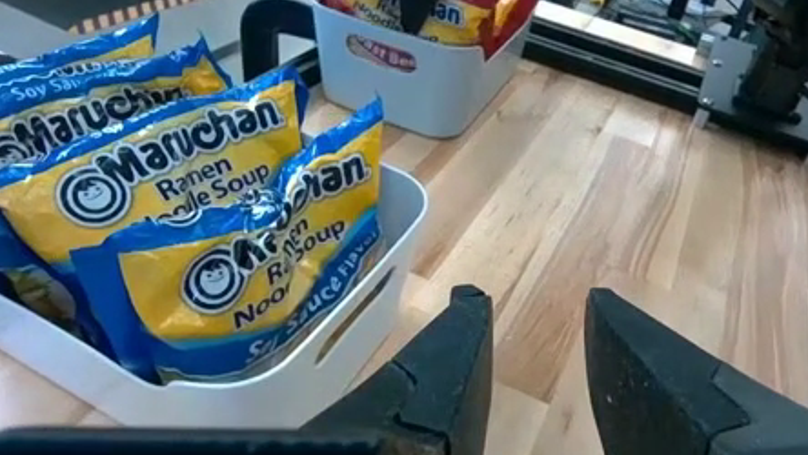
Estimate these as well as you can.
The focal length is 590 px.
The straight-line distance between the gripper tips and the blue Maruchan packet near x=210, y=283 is 5.3 inches.
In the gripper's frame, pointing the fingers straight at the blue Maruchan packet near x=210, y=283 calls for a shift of 4.1 inches to the left and 1.3 inches down.
